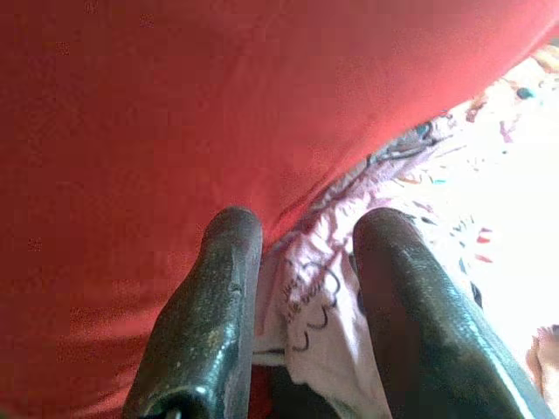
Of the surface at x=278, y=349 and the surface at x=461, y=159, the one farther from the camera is the surface at x=461, y=159.
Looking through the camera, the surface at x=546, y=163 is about 0.624 m away.
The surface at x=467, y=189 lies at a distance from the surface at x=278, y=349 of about 0.374 m.
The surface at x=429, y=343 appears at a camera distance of 0.058 m.
